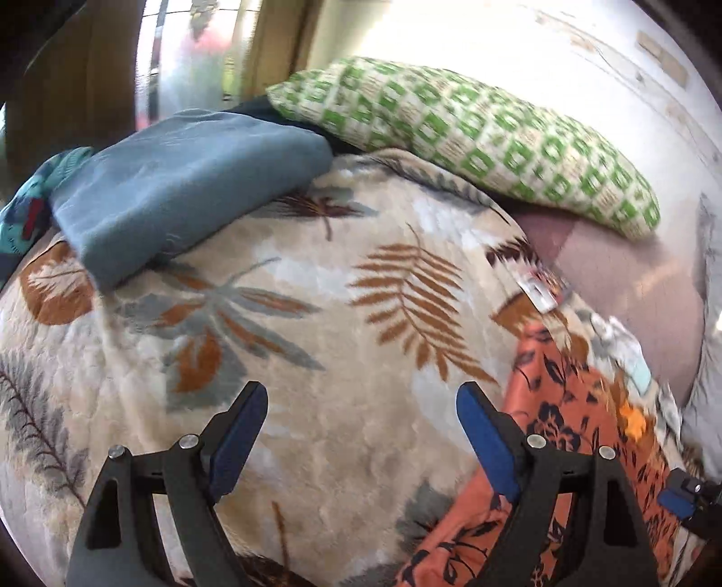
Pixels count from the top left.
(1) Estimate the camera's range to the folded blue cloth at (181, 189). [centimeters]
Solution: It's 19.6 centimetres away.
(2) How far is the garment at (582, 434) from me, looking through this camera? [centimeters]
Solution: About 18.1 centimetres from the camera.
(3) Give me the range from the camera to the green checked pillow at (474, 139). [centimeters]
Solution: The depth is 30.0 centimetres.
